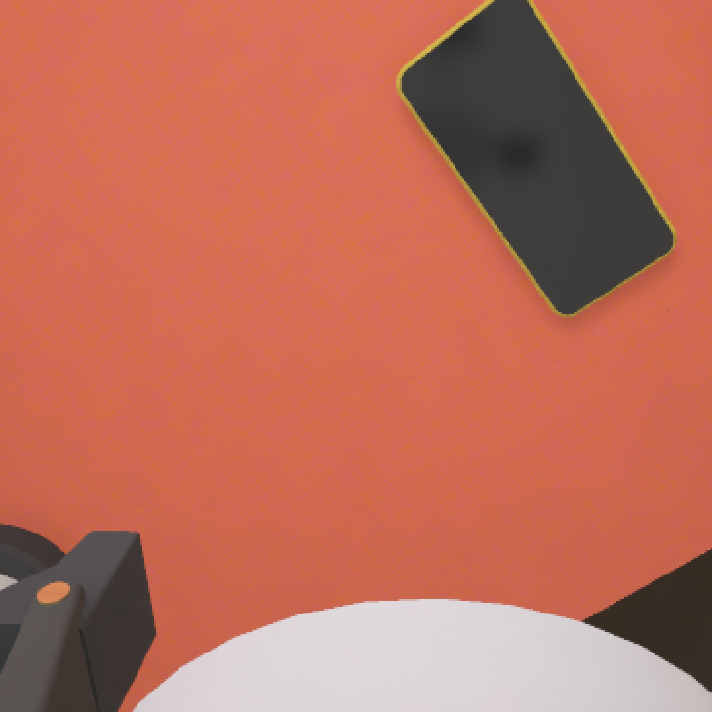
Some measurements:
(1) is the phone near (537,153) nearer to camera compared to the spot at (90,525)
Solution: Yep
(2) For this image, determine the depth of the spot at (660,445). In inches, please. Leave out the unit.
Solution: 16.4
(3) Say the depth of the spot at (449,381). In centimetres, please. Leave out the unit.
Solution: 41.6
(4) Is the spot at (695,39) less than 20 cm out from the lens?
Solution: Nope
